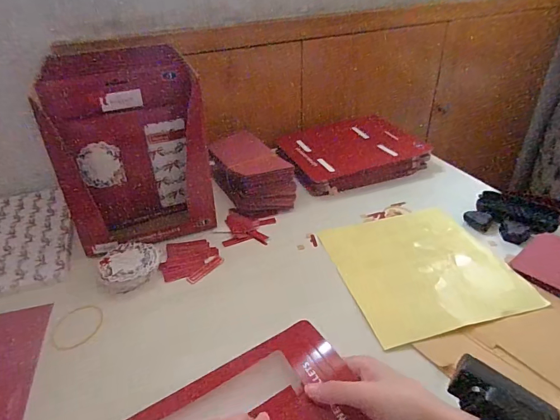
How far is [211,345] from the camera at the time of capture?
17.07 inches

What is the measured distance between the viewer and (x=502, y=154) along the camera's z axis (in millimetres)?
1354

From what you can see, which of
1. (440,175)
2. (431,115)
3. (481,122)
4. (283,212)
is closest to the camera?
(283,212)

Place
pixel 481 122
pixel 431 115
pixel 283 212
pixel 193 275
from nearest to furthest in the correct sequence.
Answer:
pixel 193 275, pixel 283 212, pixel 431 115, pixel 481 122

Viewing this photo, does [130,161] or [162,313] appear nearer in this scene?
[162,313]

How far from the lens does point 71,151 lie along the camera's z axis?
0.50 m

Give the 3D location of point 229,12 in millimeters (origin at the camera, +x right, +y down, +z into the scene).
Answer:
(-98, -381, 719)

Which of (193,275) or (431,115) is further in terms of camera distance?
(431,115)

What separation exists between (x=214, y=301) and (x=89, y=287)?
0.558 ft

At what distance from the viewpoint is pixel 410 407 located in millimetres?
293

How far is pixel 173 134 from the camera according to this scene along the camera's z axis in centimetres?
55.7

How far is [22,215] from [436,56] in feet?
3.28

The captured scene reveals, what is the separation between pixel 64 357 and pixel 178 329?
12.7 centimetres

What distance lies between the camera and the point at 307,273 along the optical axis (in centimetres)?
52.2

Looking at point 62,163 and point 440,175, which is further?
point 440,175

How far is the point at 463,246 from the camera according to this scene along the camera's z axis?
1.823ft

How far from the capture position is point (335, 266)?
53.0 centimetres

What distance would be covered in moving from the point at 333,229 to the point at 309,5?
48.1 centimetres

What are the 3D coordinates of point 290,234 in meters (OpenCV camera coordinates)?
(0.016, 0.038, 0.589)

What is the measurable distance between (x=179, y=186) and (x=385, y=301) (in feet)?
1.14

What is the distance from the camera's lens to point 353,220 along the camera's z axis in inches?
24.55

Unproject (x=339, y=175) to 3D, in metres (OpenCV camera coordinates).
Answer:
(0.111, -0.066, 0.711)

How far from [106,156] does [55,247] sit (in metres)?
0.16
